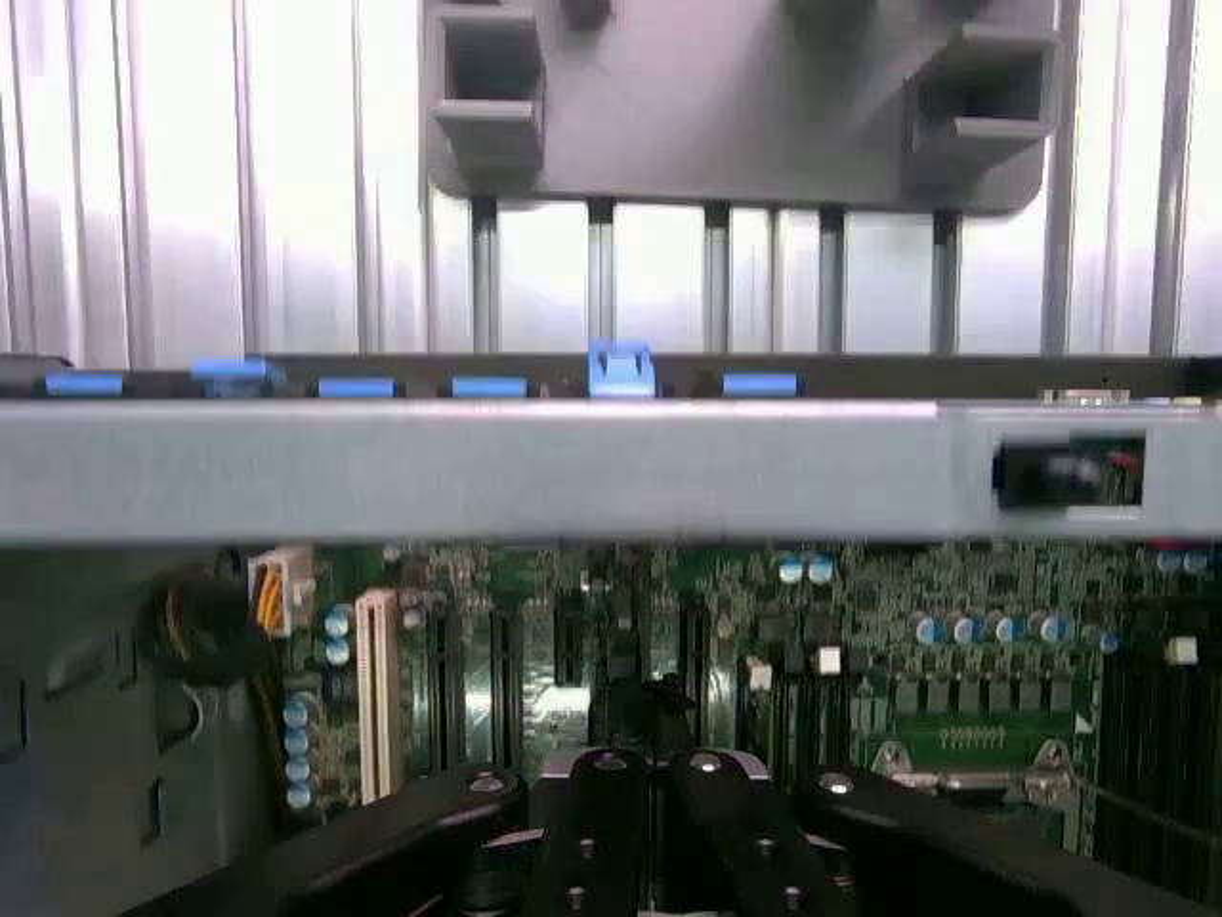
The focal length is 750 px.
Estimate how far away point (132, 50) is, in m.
0.245
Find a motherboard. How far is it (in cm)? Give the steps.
Location: (944, 667)
Edge pixels: (282, 680), (1141, 699)
Size in pixels = √((1141 − 282)² + (699 − 680)²) = 859 px
Physical size ≈ 28.6 cm
Depth = focal length × physical size ÷ size in pixels = 750 × 28.6 ÷ 859 = 25.0 cm
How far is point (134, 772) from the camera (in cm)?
18.2
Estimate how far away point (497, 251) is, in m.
0.255
